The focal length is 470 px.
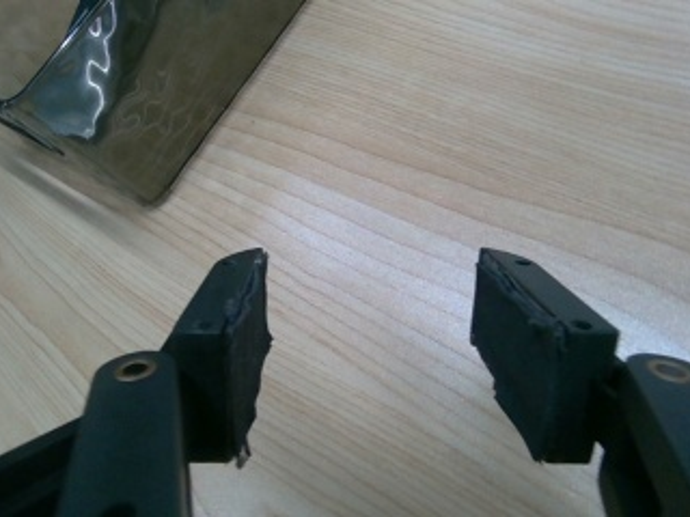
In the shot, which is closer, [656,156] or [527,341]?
[527,341]

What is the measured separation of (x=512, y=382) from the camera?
0.086 m

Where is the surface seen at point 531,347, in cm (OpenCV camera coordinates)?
(3.1, 1.5, 7.8)

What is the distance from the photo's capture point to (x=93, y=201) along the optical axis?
0.242m

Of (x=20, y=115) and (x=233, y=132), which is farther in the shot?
(x=233, y=132)

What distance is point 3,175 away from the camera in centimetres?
28.3

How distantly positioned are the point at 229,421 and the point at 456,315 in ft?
0.325

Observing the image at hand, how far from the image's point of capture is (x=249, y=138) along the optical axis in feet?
0.727

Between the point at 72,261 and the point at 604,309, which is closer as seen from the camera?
the point at 604,309

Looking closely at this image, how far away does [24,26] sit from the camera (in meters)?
0.273

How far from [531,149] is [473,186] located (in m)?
0.024

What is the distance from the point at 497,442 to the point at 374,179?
104 mm

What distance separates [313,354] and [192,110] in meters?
0.130

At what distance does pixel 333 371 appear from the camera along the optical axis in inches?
6.35

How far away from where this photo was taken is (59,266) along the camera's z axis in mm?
231

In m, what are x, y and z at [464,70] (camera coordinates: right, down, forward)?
(0.050, -0.078, 0.195)

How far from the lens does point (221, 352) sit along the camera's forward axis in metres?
0.070

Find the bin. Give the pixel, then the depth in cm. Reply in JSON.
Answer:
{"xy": [143, 87], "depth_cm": 19.2}
